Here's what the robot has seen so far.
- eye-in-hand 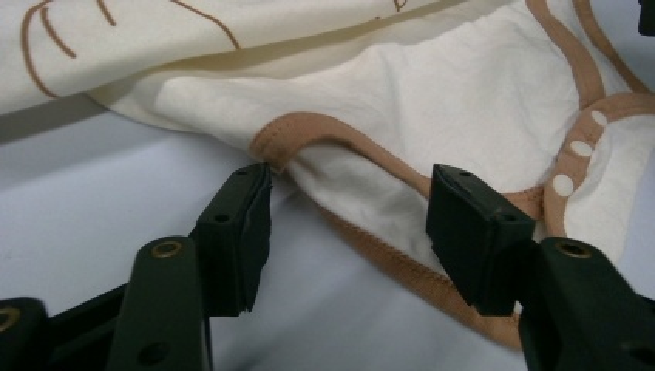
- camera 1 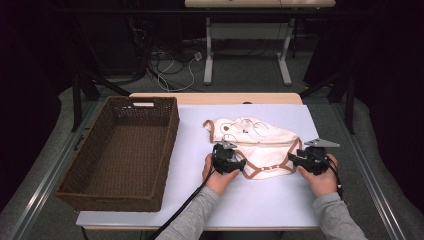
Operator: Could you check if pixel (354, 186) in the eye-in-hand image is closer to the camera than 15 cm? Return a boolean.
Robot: True
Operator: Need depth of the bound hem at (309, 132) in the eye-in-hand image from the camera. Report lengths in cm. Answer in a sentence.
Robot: The depth is 9.5 cm.
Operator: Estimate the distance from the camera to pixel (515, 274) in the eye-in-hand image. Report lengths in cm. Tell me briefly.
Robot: Estimated at 7.2 cm.
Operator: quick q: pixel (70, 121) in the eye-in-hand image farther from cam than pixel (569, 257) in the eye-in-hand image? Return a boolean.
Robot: True
